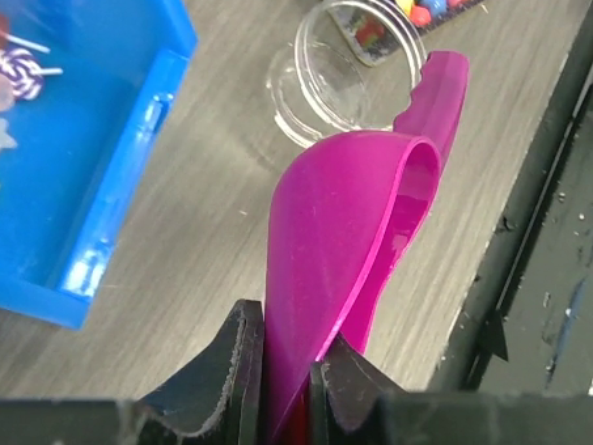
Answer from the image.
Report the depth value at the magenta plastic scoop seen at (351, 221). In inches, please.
Looks like 5.0 inches.
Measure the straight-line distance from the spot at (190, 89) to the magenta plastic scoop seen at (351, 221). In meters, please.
That's roughly 0.217 meters.
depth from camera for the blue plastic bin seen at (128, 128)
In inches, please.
Estimated at 9.4 inches.
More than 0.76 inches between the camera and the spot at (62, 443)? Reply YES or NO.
YES
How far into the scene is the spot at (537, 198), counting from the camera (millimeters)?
The camera is 455 millimeters from the spot at (537, 198).
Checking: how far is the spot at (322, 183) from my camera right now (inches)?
It's about 5.6 inches away.
